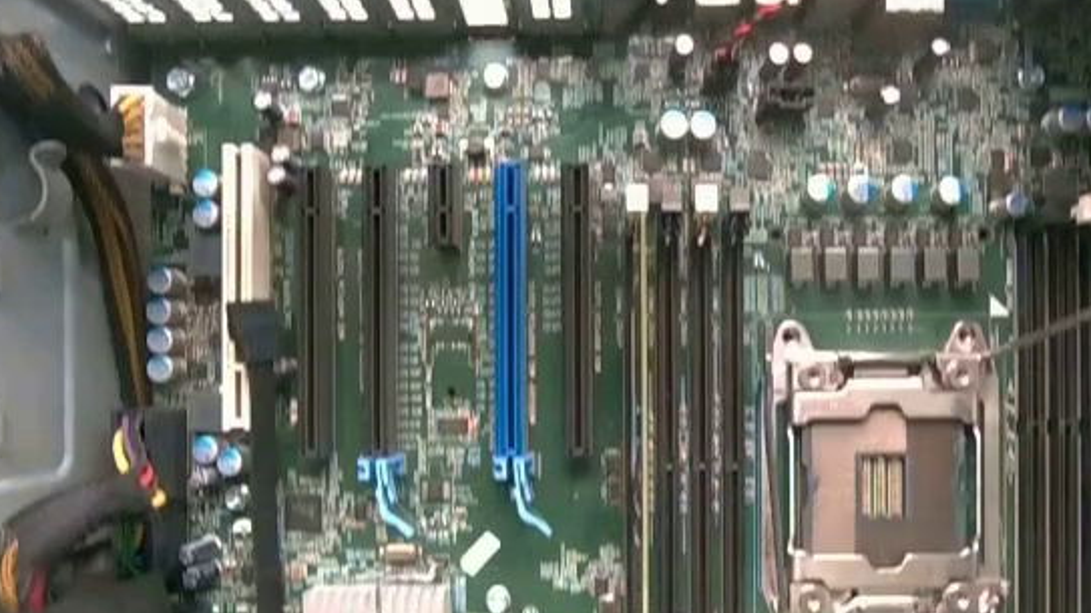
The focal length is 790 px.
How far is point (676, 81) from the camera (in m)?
0.251
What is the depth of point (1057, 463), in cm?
24.9
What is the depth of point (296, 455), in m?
0.251
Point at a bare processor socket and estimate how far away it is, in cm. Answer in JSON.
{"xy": [883, 479], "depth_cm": 24.8}
